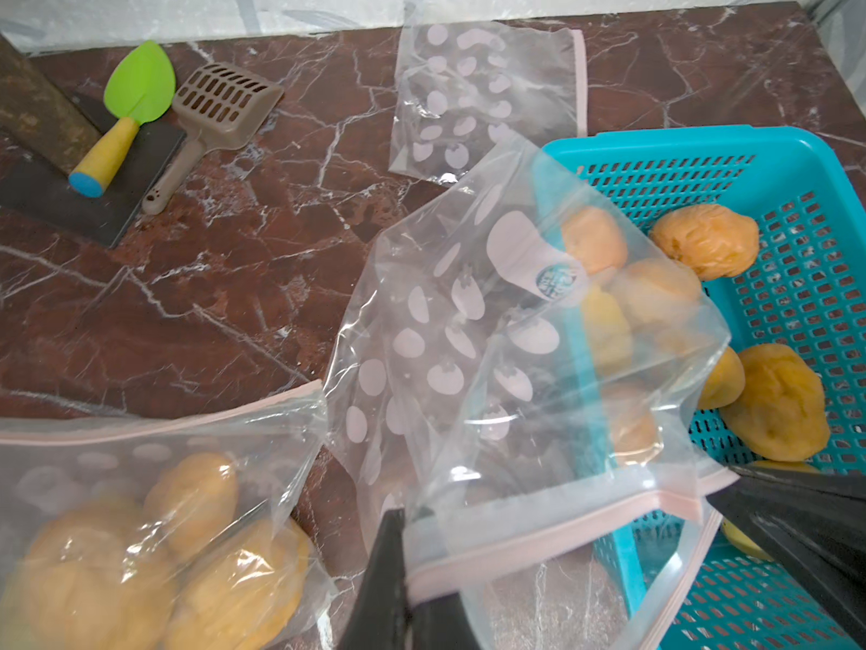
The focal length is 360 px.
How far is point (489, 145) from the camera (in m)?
0.388
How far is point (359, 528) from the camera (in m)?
0.302
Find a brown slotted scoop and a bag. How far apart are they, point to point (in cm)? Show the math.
Brown slotted scoop: pixel (225, 100), depth ~ 38.7 cm
Bag: pixel (113, 533), depth ~ 20.0 cm
Offset in the image plane ~ 33.2 cm
Depth offset = 38.7 - 20.0 = 18.7 cm
Distance = sqrt(offset in the image plane**2 + depth offset**2) = sqrt(33.2**2 + 18.7**2) = 38.1 cm
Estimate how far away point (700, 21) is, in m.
0.493
